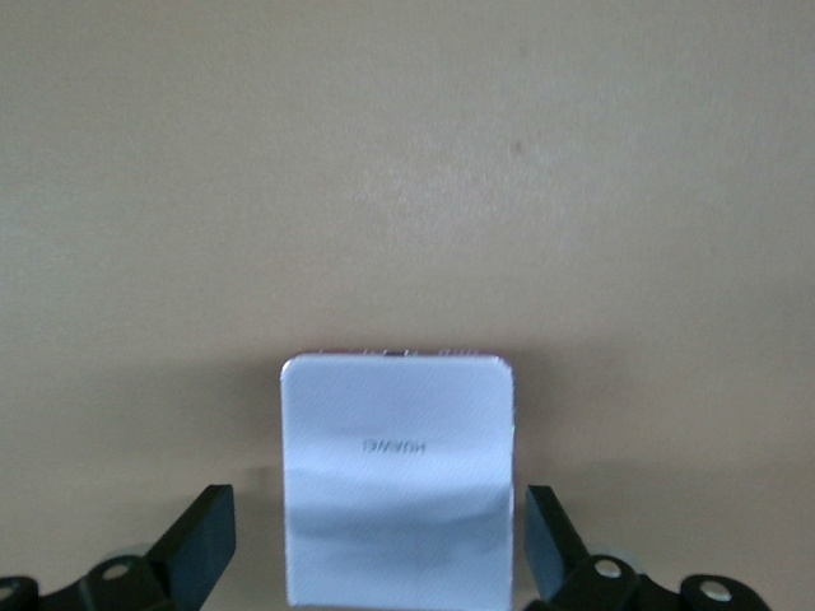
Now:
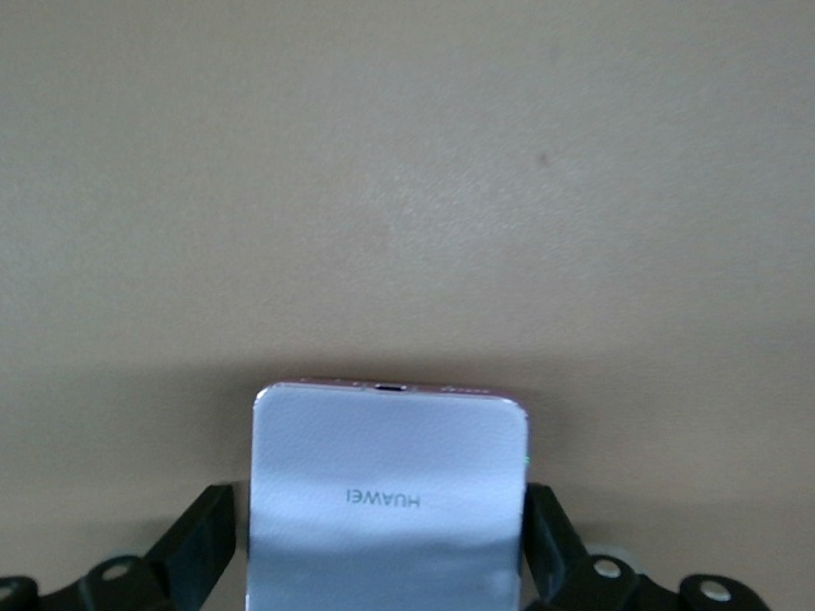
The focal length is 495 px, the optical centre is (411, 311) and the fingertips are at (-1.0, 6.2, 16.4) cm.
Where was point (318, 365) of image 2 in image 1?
[333, 340]
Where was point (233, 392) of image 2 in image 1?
[261, 367]
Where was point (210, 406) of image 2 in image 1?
[241, 381]
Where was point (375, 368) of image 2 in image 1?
[381, 340]
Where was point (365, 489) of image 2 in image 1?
[379, 439]
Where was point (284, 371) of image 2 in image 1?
[304, 345]
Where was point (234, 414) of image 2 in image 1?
[263, 387]
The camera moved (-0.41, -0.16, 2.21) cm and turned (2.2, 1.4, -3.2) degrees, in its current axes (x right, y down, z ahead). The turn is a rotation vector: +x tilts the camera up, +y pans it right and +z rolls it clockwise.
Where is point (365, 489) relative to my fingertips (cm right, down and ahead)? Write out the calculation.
Same point in image 1: (379, 439)
Lens distortion: small
With the camera's turn undone = (379, 439) rotated by (-2.2, -1.4, 3.2) degrees = (359, 457)
Shift in y = 457 - 489 = -32 px
Pixels from centre = 457 - 311 = 146 px
Depth = (focal length * move down - pixels from centre * move ahead) / shift = (495 * (-0.16) - 146 * 2.21) / (-32) = (-79.2 - 322.66) / (-32) = -401.86 / (-32) = 12.6 cm
Right of the camera = (x - centre x) * depth / focal length = (365 - 411) * 12.6 / 495 = -1.2 cm
Down from the camera = (y - centre y) * depth / focal length = (489 - 311) * 12.6 / 495 = 4.5 cm
From the fingertips = (right, down, depth) - fingertips = (-1.2, 4.5, 12.6) - (-1.0, 6.2, 16.4) = (-0.2, -1.7, -3.8) cm
If I closed now, would that point be between the fingertips? no
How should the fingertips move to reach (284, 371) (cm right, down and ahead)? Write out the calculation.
Same point in image 1: (304, 345)
Lens distortion: small
With the camera's turn undone = (304, 345) rotated by (-2.2, -1.4, 3.2) degrees = (289, 358)
Shift in y = 358 - 371 = -13 px
Pixels from centre = 358 - 311 = 47 px
Depth = (focal length * move down - pixels from centre * move ahead) / shift = (495 * (-0.16) - 47 * 2.21) / (-13) = (-79.2 - 103.87) / (-13) = -183.07 / (-13) = 14.1 cm
Right of the camera = (x - centre x) * depth / focal length = (284 - 411) * 14.1 / 495 = -3.6 cm
Down from the camera = (y - centre y) * depth / focal length = (371 - 311) * 14.1 / 495 = 1.7 cm
From the fingertips = (right, down, depth) - fingertips = (-3.6, 1.7, 14.1) - (-1.0, 6.2, 16.4) = (-2.6, -4.5, -2.3) cm
If I closed now, would that point be between the fingertips? no
